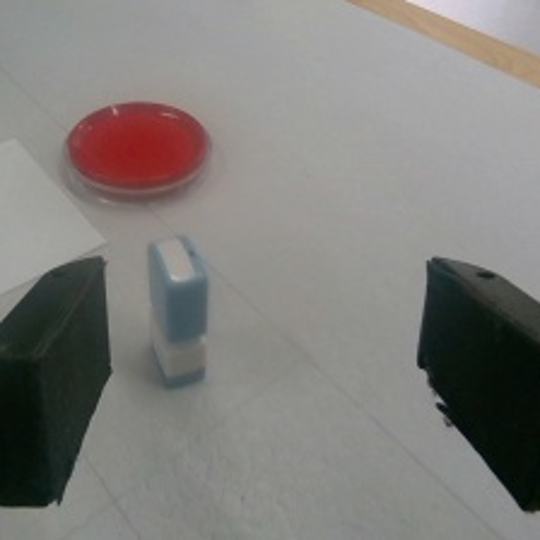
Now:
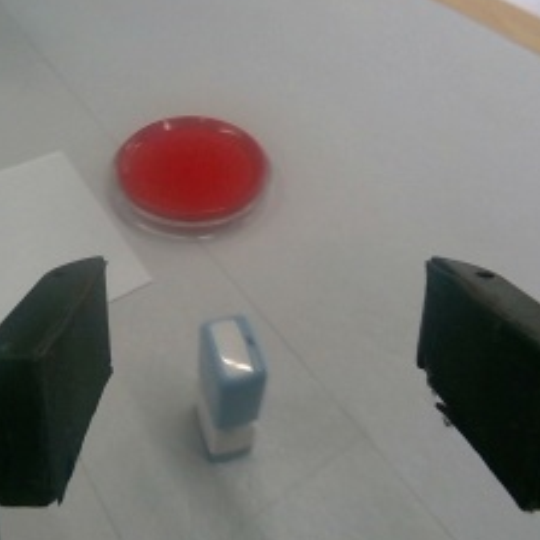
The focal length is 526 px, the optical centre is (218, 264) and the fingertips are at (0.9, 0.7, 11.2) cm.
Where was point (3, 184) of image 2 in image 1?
out of view
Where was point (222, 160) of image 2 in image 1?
[166, 137]
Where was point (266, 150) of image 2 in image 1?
[206, 129]
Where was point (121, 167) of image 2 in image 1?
[72, 147]
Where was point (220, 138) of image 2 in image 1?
[163, 120]
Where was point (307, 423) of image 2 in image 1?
[254, 351]
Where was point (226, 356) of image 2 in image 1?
[173, 272]
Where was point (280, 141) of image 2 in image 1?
[219, 121]
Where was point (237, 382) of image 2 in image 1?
[181, 286]
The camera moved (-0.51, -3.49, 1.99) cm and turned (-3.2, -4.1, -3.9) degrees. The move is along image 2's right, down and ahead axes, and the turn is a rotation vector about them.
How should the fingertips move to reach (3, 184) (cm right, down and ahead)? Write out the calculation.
In image 1: out of view, so can't triangulate
Depth: about 27.2 cm
Right of the camera = (x - centre x) * depth / focal length = (3 - 218) * 27.2 / 526 = -11.1 cm
Down from the camera = (y - centre y) * depth / focal length = (184 - 264) * 27.2 / 526 = -4.1 cm
From the fingertips = (right, down, depth) - fingertips = (-11.1, -4.1, 27.2) - (0.9, 0.7, 11.2) = (-12.0, -4.8, 16.0) cm
Is that point where the fingertips would close? no
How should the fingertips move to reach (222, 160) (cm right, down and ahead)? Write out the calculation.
In image 1: (166, 137)
Lens distortion: small
Corrected for the turn = (166, 137) rotated by (3.2, 4.1, 3.9) degrees = (213, 104)
Parallax in y = 104 - 160 = -56 px
Pixels from centre = 104 - 264 = -160 px
Depth = (focal length * move down - pixels from centre * move ahead) / parallax = (526 * (-3.49) - (-160) * 1.99) / (-56) = (-1835.74 - (-318.4)) / (-56) = -1517.34 / (-56) = 27.1 cm
Right of the camera = (x - centre x) * depth / focal length = (222 - 218) * 27.1 / 526 = 0.2 cm
Down from the camera = (y - centre y) * depth / focal length = (160 - 264) * 27.1 / 526 = -5.4 cm
From the fingertips = (right, down, depth) - fingertips = (0.2, -5.4, 27.1) - (0.9, 0.7, 11.2) = (-0.7, -6.1, 15.9) cm
Is that point where the fingertips would close? no
